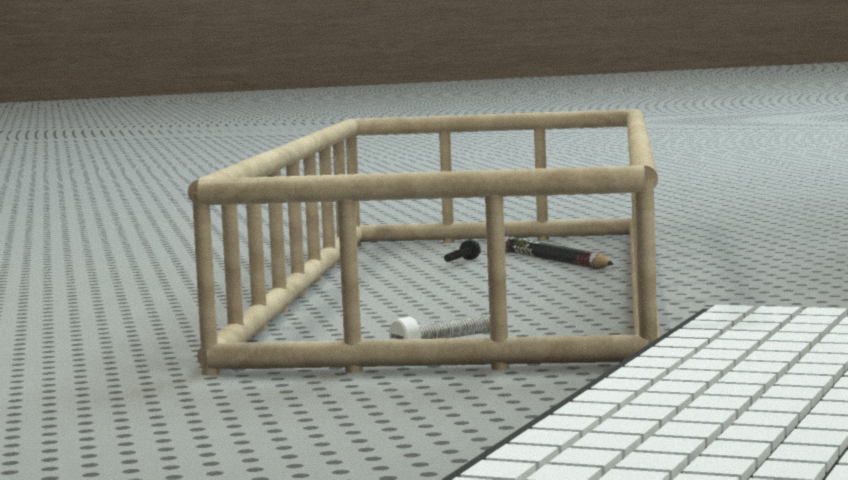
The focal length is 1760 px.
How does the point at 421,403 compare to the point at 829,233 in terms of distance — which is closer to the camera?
the point at 421,403

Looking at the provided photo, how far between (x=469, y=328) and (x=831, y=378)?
0.210 m

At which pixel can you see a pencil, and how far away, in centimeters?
(557, 253), 99.7 centimeters

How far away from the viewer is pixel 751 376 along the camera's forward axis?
0.591 metres

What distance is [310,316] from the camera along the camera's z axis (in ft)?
2.792

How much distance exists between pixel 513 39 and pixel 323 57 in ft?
1.424

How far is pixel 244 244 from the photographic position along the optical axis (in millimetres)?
1143

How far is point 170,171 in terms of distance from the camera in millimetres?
1754

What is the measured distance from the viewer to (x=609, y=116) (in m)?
1.083

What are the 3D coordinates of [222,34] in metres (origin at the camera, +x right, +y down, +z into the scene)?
(-0.438, -0.446, 3.822)

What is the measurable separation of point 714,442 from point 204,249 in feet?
0.900

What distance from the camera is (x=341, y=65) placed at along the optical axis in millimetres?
3885

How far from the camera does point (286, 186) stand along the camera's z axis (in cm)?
70.1

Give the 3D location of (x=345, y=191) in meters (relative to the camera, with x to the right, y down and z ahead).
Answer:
(-0.031, -0.019, 0.699)

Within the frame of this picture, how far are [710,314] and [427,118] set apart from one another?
415 mm

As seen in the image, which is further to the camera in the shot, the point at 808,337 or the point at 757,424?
the point at 808,337

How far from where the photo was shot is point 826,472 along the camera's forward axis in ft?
1.566

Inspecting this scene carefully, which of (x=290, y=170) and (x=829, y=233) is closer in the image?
(x=290, y=170)
